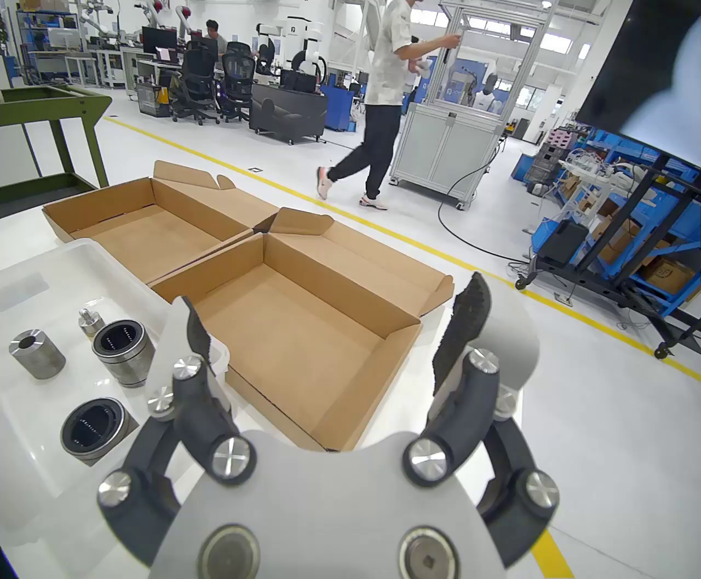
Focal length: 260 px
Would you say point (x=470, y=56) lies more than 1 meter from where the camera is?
Yes
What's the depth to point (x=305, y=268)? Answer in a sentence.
The camera depth at point (x=305, y=268) is 0.48 meters.
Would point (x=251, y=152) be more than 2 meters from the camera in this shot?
Yes
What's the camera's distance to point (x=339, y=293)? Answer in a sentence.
The camera's distance to point (x=339, y=293) comes out to 0.46 meters.
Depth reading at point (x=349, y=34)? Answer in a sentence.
The camera sees point (x=349, y=34) at a depth of 5.46 meters.
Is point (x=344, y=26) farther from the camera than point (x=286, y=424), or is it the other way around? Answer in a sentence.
Between point (x=286, y=424) and point (x=344, y=26), the one that lies farther from the camera is point (x=344, y=26).
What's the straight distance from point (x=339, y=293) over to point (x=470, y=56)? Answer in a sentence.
The Euclidean distance from point (x=339, y=293) to point (x=470, y=56) measures 3.38 meters.
